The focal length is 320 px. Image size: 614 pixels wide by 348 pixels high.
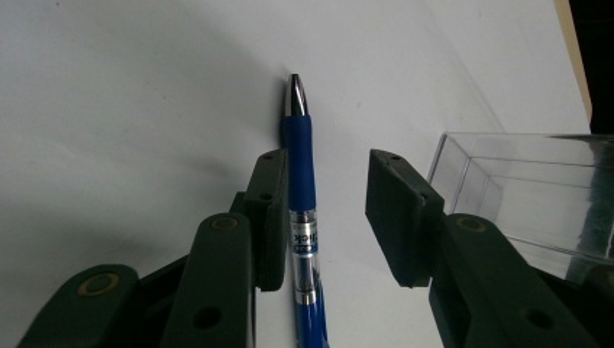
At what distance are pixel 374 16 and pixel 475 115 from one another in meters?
0.13

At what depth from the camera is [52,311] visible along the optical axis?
48 millimetres

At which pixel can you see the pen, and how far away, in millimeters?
(300, 167), 127 millimeters

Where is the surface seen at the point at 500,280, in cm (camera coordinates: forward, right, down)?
(5.5, 3.4, 1.9)

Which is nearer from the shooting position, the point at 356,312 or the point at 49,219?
the point at 49,219

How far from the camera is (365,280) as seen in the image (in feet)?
0.58

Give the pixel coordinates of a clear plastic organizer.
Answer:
[522,180]

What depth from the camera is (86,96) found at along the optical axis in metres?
0.09

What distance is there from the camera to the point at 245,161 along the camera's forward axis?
122 mm

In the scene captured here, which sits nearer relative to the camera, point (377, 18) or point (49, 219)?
point (49, 219)

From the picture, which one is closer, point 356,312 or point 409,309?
point 356,312

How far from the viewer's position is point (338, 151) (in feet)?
0.50

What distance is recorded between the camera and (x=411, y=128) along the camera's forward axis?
0.19m

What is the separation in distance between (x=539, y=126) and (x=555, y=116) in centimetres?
5.1

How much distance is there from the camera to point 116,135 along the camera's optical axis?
3.69 inches

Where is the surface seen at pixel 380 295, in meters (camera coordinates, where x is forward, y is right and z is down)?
(0.189, 0.044, 0.073)

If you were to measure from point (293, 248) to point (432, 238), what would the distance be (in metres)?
0.07

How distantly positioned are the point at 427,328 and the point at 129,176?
0.23m

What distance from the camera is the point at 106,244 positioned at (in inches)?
3.78
